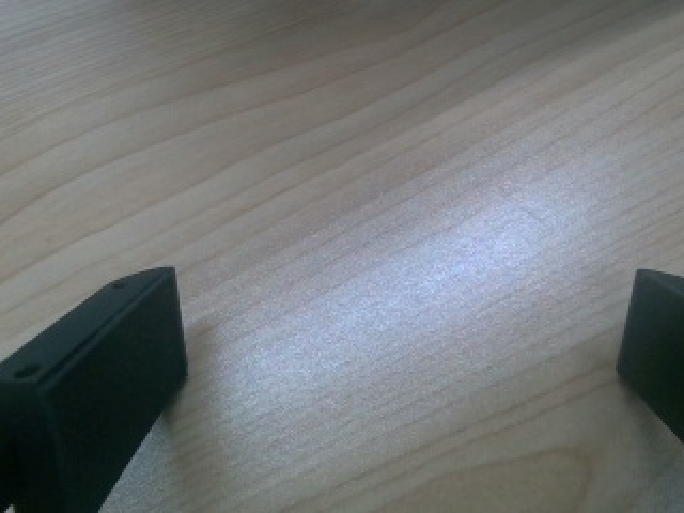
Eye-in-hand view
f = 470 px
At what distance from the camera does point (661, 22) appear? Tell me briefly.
18.1 centimetres.
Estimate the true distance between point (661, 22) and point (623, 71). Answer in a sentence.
I'd say 3.7 centimetres.
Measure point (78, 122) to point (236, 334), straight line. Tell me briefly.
About 10.2 centimetres apart.
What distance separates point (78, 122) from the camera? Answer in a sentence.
Point (78, 122) sits about 16.7 centimetres away.
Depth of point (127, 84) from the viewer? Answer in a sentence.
That's 17.5 centimetres.
